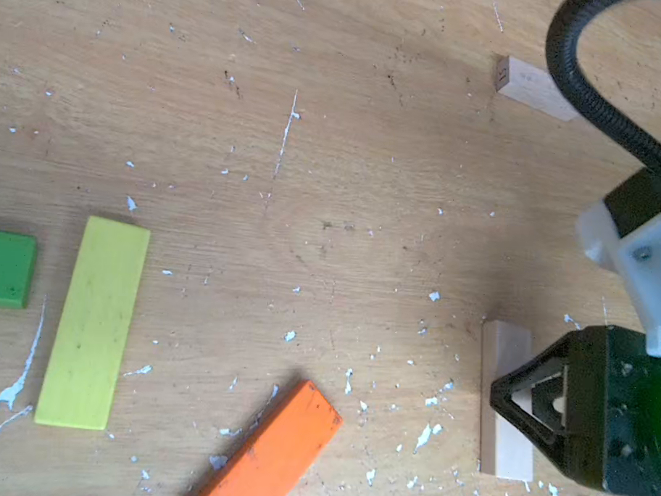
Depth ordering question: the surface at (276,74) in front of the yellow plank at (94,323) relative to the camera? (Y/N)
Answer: N
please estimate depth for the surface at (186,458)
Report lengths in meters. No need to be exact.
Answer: 0.24 meters
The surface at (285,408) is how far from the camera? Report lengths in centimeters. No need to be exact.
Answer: 25 centimeters
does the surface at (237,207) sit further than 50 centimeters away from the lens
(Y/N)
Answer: N
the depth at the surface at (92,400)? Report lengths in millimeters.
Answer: 212 millimeters
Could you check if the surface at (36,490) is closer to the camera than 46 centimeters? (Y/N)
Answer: Y
